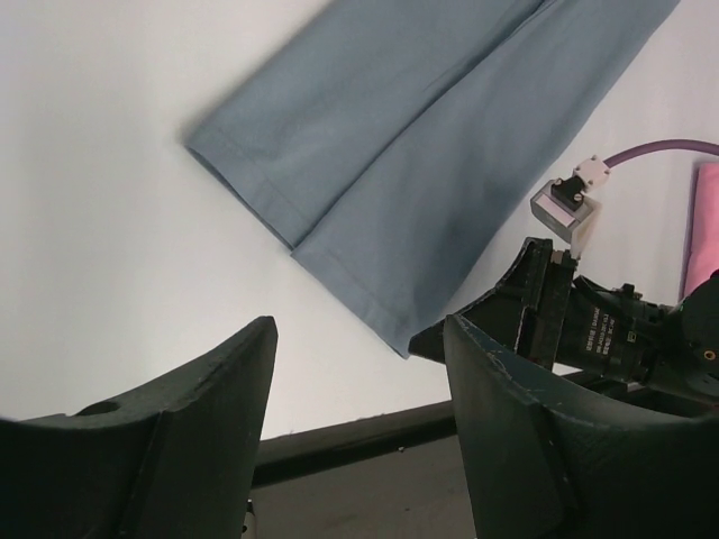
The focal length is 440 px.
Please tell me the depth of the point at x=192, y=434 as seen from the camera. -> Approximately 7.9 centimetres
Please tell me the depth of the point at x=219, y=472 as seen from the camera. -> Approximately 9.3 centimetres
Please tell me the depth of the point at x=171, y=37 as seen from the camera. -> Approximately 27.7 centimetres
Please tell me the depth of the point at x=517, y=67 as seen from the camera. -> Approximately 37.5 centimetres
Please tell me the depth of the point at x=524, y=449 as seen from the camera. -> Approximately 7.8 centimetres
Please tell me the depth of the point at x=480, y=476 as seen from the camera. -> Approximately 10.7 centimetres
